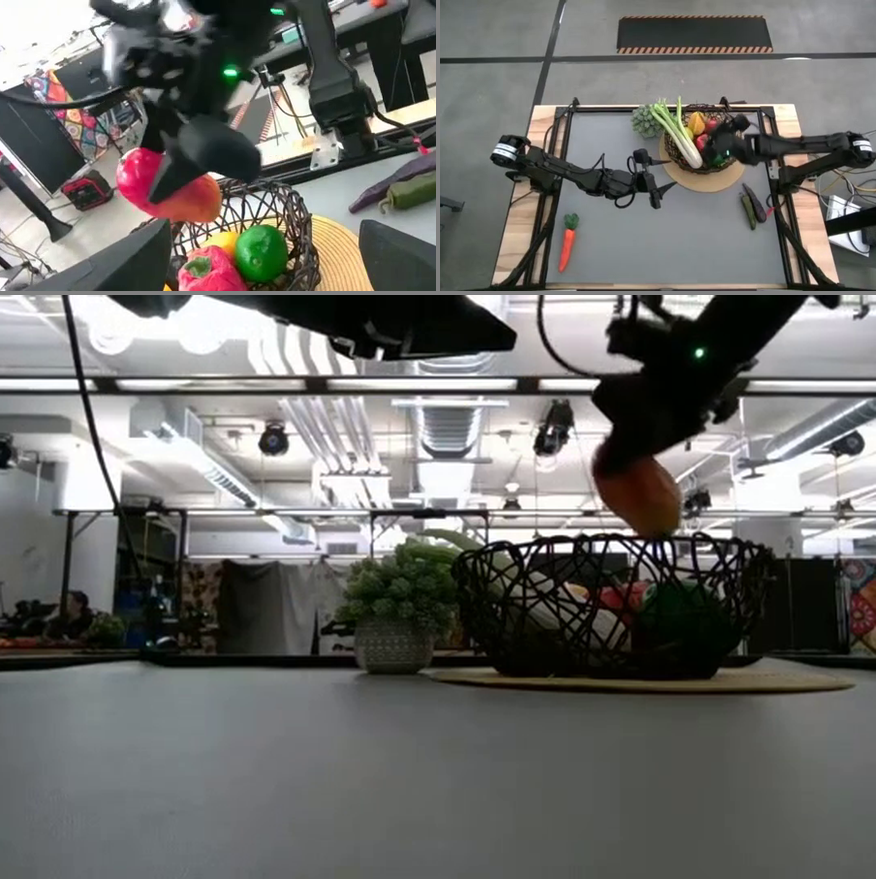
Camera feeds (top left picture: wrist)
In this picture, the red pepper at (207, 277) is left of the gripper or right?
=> left
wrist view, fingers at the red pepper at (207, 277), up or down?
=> down
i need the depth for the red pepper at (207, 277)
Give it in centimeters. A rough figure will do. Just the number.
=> 34
